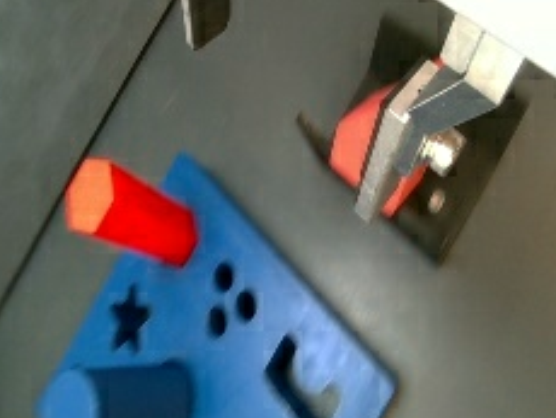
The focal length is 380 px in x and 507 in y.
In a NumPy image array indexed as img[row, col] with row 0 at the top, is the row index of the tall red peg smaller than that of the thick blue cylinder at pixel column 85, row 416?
Yes
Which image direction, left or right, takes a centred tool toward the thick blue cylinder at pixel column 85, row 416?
Left
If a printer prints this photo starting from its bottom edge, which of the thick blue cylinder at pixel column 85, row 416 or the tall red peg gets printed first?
The thick blue cylinder
